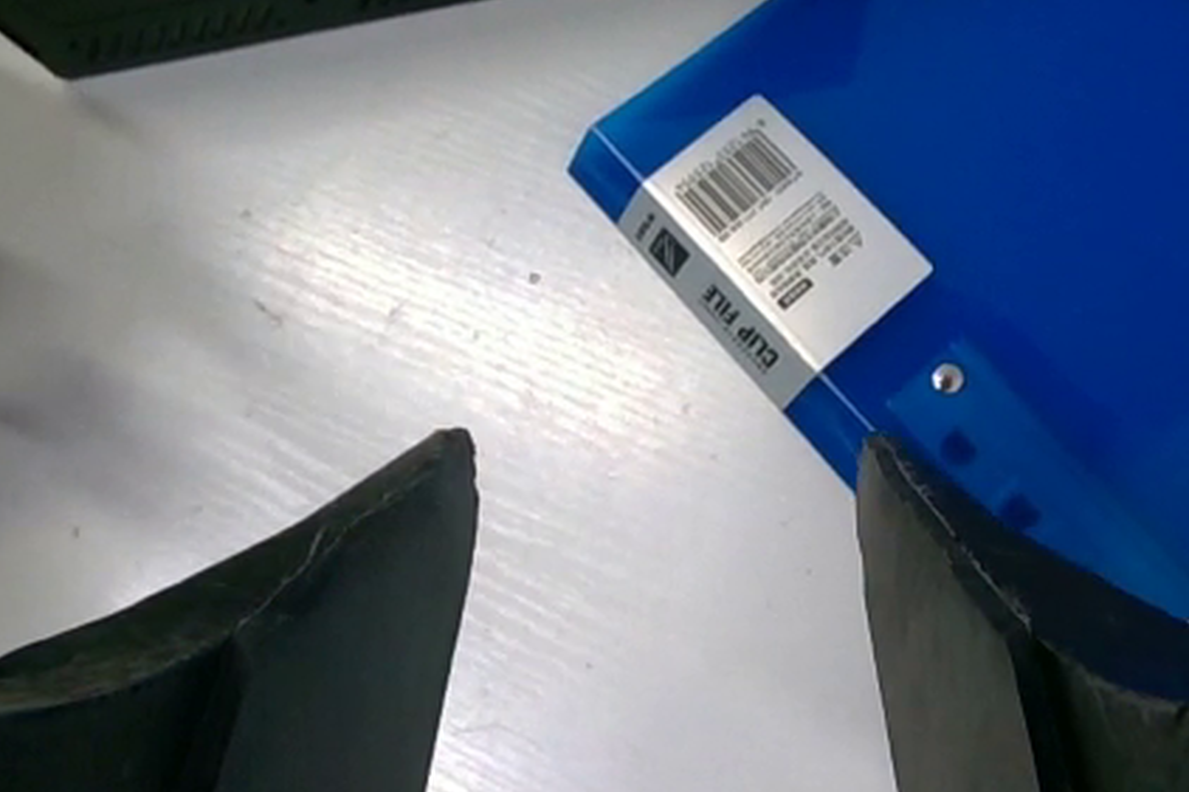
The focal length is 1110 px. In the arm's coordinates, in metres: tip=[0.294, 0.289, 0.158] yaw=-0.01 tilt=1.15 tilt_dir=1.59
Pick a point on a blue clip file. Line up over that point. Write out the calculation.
Blue clip file: pixel (1184, 215)
Spot straight below the gripper: (717, 540)
Offset right in the image: about 0.128 m
Offset up in the image: about 0.087 m
Image right, in the arm's axes = (cos(yaw), sin(yaw)) = (cos(-0.01), sin(-0.01)) = (1.000, -0.010)
Image up, in the arm's axes = (-sin(yaw), cos(yaw)) = (0.010, 1.000)
Move = offset right * image right + offset up * image up = 0.128 * (1.000, -0.010) + 0.087 * (0.010, 1.000) = (0.129, 0.086) m
Goal = tip + move = (0.294, 0.289) + (0.129, 0.086) = (0.423, 0.375) m
Length of the move = sqrt(0.129^2 + 0.086^2) = 0.155 m
Lined up already (within 0.02 m)? 0.155 >= 0.02, so no
